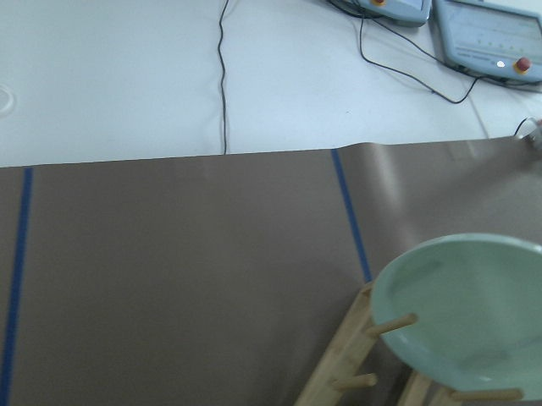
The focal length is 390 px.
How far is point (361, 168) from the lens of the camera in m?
0.568

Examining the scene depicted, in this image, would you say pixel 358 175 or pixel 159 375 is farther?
pixel 358 175

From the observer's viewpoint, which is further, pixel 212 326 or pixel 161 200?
pixel 161 200

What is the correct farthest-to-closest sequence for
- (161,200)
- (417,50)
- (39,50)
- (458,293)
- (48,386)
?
1. (417,50)
2. (39,50)
3. (161,200)
4. (48,386)
5. (458,293)

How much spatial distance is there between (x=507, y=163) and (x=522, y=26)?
19.25 inches

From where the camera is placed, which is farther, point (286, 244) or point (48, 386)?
point (286, 244)

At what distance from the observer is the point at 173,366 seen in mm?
427

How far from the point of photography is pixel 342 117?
74.4 centimetres

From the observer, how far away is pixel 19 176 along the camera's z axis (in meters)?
0.491

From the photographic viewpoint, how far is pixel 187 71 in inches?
27.87

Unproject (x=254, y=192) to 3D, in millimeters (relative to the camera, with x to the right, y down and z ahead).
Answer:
(-22, -16, 529)

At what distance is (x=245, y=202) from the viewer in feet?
1.711

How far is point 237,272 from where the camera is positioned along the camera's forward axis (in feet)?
1.575

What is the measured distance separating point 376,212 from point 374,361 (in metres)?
0.193

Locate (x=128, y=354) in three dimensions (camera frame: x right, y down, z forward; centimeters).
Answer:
(-15.5, 16.3, 42.6)

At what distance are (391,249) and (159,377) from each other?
323 mm

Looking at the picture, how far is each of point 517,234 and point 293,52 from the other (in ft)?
1.673

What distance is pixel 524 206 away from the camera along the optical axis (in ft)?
1.901

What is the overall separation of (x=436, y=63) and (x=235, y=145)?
0.492 m

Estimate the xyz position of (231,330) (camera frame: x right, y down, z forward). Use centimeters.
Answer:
(-4.5, 14.5, 45.1)

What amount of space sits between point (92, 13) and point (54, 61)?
0.423 feet

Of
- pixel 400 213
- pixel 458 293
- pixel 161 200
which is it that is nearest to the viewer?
pixel 458 293

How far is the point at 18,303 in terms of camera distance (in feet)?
1.415
